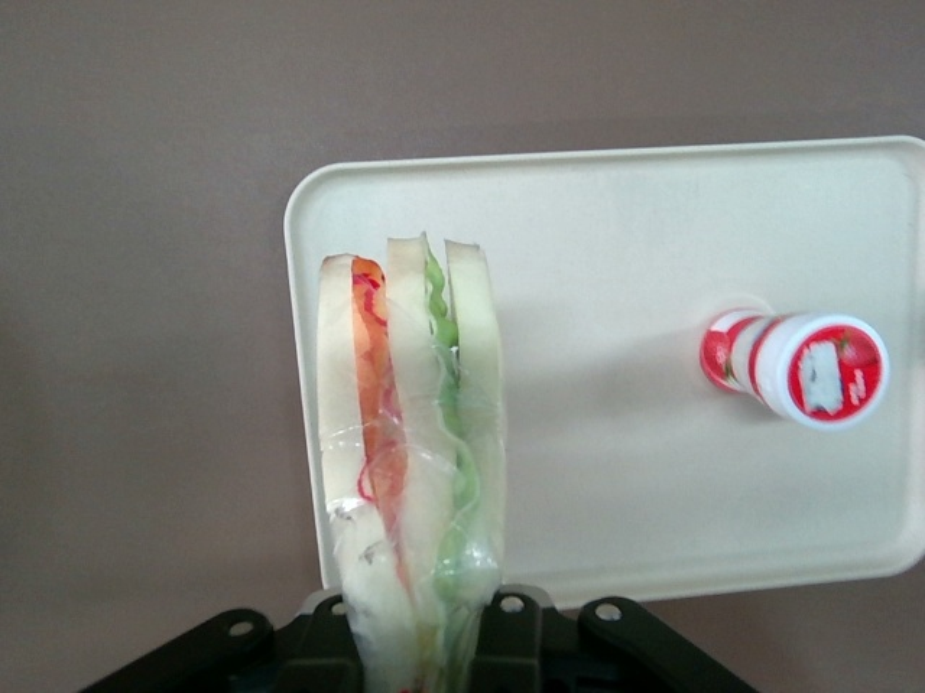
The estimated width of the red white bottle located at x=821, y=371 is 0.047 meters.
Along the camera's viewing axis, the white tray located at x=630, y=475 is 0.333 meters out.
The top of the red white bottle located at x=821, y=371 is 0.083 meters above the table.
